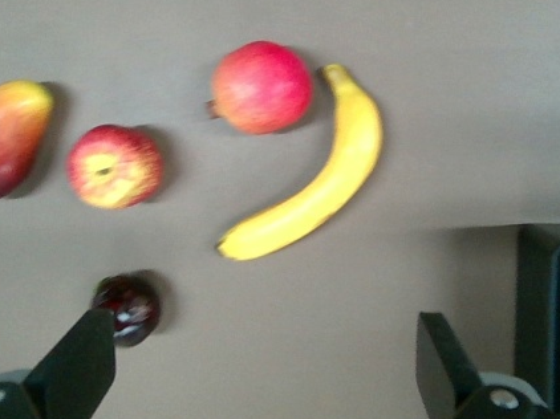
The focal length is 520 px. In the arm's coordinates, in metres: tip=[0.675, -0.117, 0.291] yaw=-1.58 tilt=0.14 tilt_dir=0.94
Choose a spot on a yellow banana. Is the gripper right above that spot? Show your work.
Yellow banana: pixel (324, 175)
Spot straight below the gripper: (321, 217)
Offset right in the picture ≈ 0.003 m
Offset up in the picture ≈ 0.035 m
Picture right, in the arm's axes = (cos(yaw), sin(yaw)) = (cos(-1.58), sin(-1.58)) = (-0.009, -1.000)
Picture up, in the arm's axes = (-sin(yaw), cos(yaw)) = (1.000, -0.009)
Move = offset right · picture right + offset up · picture up = 0.003 · (-0.009, -1.000) + 0.035 · (1.000, -0.009) = (0.035, -0.003) m
New position = tip + move = (0.675, -0.117) + (0.035, -0.003) = (0.710, -0.120) m
Distance to move = √(0.035² + (-0.003)²) = 0.035 m
Lined up (within 0.02 m)? 0.035 ≥ 0.02, so no
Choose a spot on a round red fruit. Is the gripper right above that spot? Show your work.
Round red fruit: pixel (263, 86)
Spot straight below the gripper: (321, 217)
Offset right in the picture ≈ -0.041 m
Offset up in the picture ≈ 0.106 m
Picture right, in the arm's axes = (cos(yaw), sin(yaw)) = (cos(-1.58), sin(-1.58)) = (-0.009, -1.000)
Picture up, in the arm's axes = (-sin(yaw), cos(yaw)) = (1.000, -0.009)
Move = offset right · picture right + offset up · picture up = -0.041 · (-0.009, -1.000) + 0.106 · (1.000, -0.009) = (0.106, 0.040) m
New position = tip + move = (0.675, -0.117) + (0.106, 0.040) = (0.781, -0.077) m
Distance to move = √(0.106² + 0.040²) = 0.113 m
Lined up (within 0.02 m)? 0.113 ≥ 0.02, so no
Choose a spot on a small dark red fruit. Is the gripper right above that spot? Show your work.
Small dark red fruit: pixel (124, 306)
Spot straight below the gripper: (321, 217)
Offset right in the picture ≈ -0.167 m
Offset up in the picture ≈ -0.074 m
Picture right, in the arm's axes = (cos(yaw), sin(yaw)) = (cos(-1.58), sin(-1.58)) = (-0.009, -1.000)
Picture up, in the arm's axes = (-sin(yaw), cos(yaw)) = (1.000, -0.009)
Move = offset right · picture right + offset up · picture up = -0.167 · (-0.009, -1.000) + (-0.074) · (1.000, -0.009) = (-0.072, 0.168) m
New position = tip + move = (0.675, -0.117) + (-0.072, 0.168) = (0.603, 0.051) m
Distance to move = √((-0.072)² + 0.168²) = 0.183 m
Lined up (within 0.02 m)? 0.183 ≥ 0.02, so no
